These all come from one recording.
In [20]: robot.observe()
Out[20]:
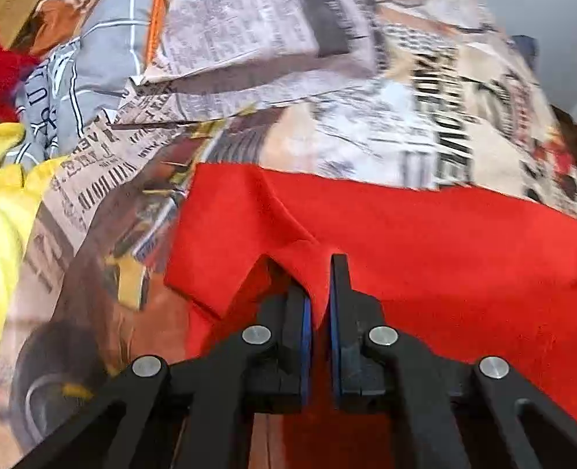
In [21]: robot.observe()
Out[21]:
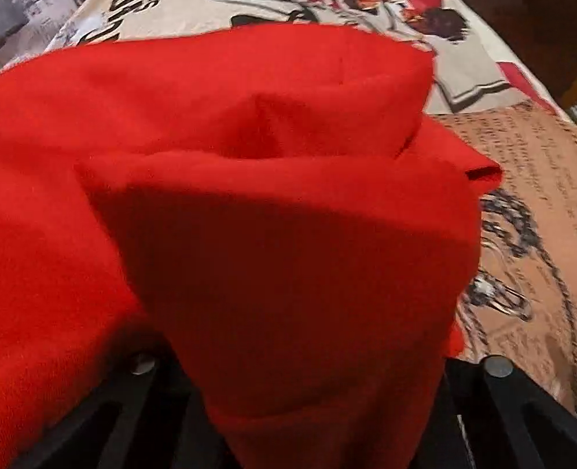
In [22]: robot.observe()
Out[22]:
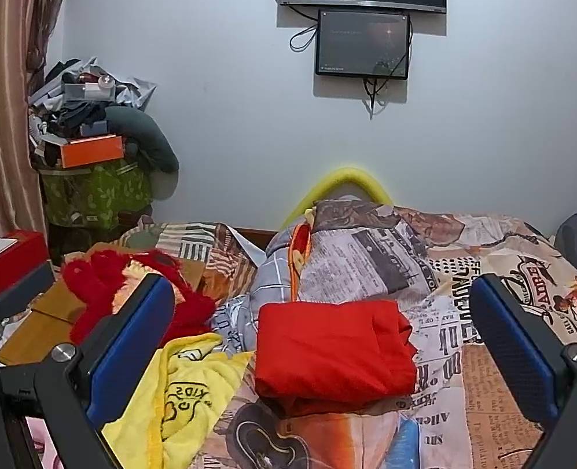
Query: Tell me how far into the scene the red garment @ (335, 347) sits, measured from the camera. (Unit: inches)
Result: Maybe 18.6 inches.
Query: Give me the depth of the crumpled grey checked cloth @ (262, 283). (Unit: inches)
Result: 26.6 inches or so.
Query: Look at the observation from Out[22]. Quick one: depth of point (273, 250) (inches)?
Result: 31.8 inches.
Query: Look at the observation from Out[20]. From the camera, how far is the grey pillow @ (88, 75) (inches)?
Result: Its depth is about 10.9 inches.
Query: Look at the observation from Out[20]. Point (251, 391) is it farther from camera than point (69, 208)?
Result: No.
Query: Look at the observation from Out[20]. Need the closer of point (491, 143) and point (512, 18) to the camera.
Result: Point (491, 143).
